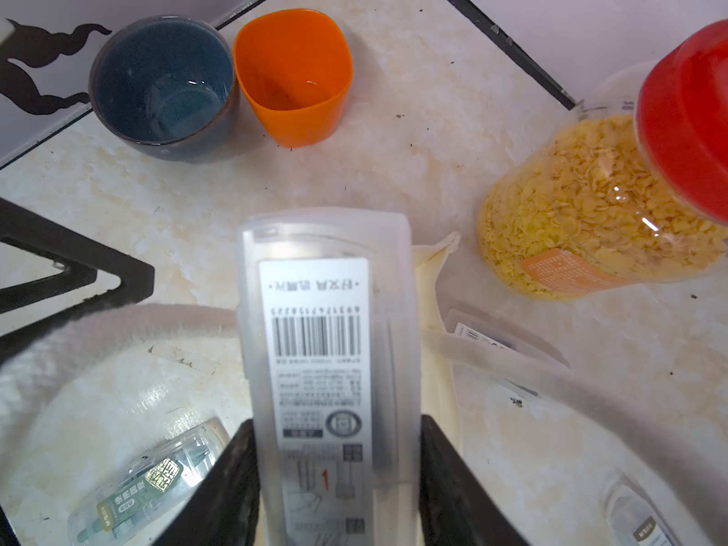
Comparing pixel x=513, y=507 and pixel x=307, y=277, the more distant object is pixel x=513, y=507.
Of pixel x=386, y=70 and pixel x=230, y=125, the more distant from the viewpoint is pixel x=386, y=70.
Along the camera's viewing axis, pixel x=646, y=291 is 14.4 inches out.
The z-distance from the camera to pixel x=530, y=465 is 12.2 inches.
The distance separating pixel x=646, y=291 and pixel x=225, y=347 is roughly 18.0 inches.
The depth of pixel x=225, y=347 is 11.7 inches.
distance from pixel x=230, y=125 to pixel x=386, y=70 is roughly 8.4 inches
